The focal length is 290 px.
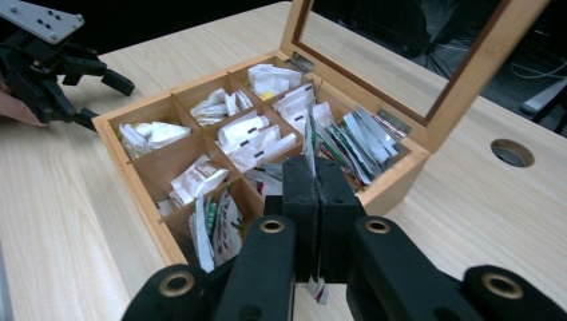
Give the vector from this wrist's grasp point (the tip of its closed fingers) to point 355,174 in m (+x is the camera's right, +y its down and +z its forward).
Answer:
(0.050, 0.005, 0.127)

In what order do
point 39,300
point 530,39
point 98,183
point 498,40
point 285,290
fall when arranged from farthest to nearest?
point 530,39
point 98,183
point 39,300
point 498,40
point 285,290

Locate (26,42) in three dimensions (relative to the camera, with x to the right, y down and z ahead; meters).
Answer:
(-0.271, -0.125, 0.305)

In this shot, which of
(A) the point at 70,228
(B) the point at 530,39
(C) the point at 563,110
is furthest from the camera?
(B) the point at 530,39

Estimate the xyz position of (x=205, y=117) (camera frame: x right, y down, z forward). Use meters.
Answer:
(-0.085, -0.047, 0.317)

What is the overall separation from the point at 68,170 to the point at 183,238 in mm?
199

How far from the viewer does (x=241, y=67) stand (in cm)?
34.8

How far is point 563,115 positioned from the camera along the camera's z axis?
120.1 cm

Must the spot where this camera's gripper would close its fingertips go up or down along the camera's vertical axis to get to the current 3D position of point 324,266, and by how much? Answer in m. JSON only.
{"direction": "down", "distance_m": 0.023}

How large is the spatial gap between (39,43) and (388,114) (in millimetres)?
373

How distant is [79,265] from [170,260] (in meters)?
0.134

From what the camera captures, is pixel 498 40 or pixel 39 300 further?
pixel 39 300

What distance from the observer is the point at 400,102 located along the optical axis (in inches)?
11.13

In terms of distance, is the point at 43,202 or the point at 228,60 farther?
the point at 228,60

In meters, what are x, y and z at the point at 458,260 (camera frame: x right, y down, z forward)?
(0.165, 0.094, 0.272)

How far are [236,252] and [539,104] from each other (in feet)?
5.796

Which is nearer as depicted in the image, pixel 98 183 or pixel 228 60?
pixel 98 183

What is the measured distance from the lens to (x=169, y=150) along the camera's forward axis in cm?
26.5

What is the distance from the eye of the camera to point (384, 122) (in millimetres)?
286

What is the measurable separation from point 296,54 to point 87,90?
321 mm

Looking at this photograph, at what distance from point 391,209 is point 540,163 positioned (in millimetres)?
215

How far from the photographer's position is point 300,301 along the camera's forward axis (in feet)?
0.804

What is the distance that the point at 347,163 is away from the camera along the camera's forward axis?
0.244m

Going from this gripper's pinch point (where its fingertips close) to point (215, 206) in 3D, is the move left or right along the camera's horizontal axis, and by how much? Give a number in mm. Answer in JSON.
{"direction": "left", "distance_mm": 60}

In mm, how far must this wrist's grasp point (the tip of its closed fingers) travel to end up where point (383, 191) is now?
143

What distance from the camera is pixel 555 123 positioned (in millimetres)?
1224

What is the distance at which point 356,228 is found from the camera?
71mm
